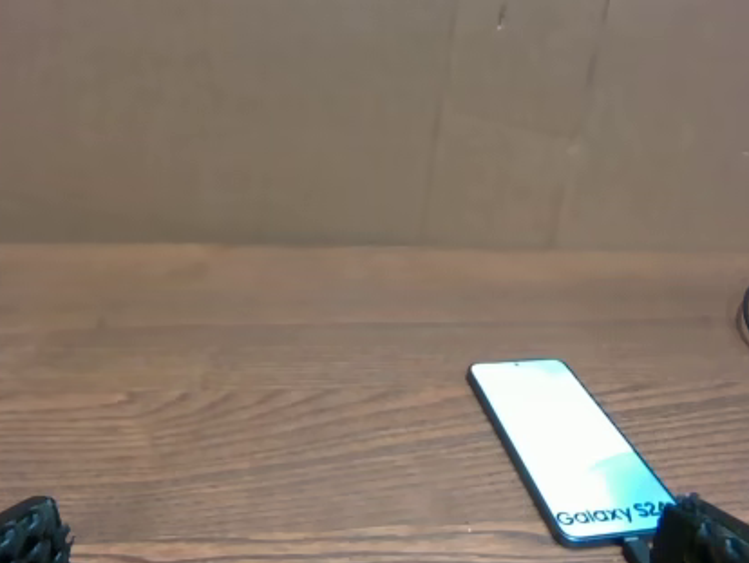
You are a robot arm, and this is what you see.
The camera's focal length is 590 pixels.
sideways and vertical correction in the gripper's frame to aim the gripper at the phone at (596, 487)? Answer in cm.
The in-plane displacement from the gripper axis to the phone at (596, 487) amounts to 14 centimetres to the right and 15 centimetres down.

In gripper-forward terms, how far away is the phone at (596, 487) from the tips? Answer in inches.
For the fingertips to be even with the phone at (596, 487), the arm must advance 7 inches.

